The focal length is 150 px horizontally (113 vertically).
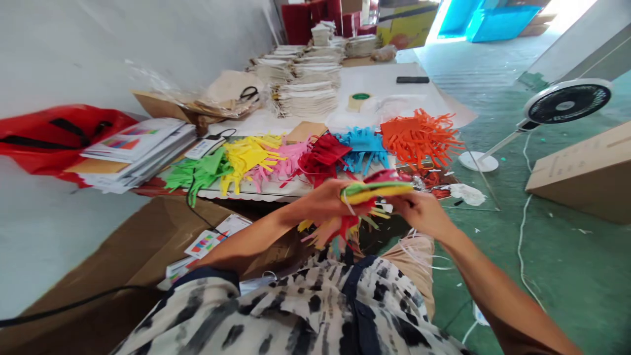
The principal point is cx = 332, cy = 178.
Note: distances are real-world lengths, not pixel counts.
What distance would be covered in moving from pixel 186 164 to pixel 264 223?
21.79 inches

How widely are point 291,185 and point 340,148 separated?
0.702 ft

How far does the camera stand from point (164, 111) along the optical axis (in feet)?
1.990

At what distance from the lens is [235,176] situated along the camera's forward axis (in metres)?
0.491

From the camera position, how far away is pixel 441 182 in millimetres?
1102

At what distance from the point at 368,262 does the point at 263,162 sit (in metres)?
0.550

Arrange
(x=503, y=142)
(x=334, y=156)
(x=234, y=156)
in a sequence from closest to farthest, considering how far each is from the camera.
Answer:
(x=334, y=156) < (x=234, y=156) < (x=503, y=142)

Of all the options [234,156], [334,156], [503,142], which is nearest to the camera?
[334,156]

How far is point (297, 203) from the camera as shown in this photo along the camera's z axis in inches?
9.38

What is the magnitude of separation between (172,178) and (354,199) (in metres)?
0.676

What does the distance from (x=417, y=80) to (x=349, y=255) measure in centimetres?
113.6

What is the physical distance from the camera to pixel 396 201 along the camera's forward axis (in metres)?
0.278

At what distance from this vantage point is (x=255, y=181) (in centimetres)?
47.6

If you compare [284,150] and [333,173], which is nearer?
[333,173]

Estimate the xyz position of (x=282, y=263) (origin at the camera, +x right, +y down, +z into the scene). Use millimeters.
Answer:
(-198, 452, 619)

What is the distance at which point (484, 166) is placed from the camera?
135.2 cm

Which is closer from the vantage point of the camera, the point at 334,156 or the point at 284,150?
the point at 334,156

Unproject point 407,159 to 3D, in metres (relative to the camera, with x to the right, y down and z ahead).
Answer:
(0.234, -0.075, 0.473)

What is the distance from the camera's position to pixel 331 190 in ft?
0.786

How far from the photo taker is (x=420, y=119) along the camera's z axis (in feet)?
1.929

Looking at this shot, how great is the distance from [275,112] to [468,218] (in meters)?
1.596

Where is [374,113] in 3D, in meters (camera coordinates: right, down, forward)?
(0.165, -0.326, 0.589)

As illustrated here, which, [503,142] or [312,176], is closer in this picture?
[312,176]
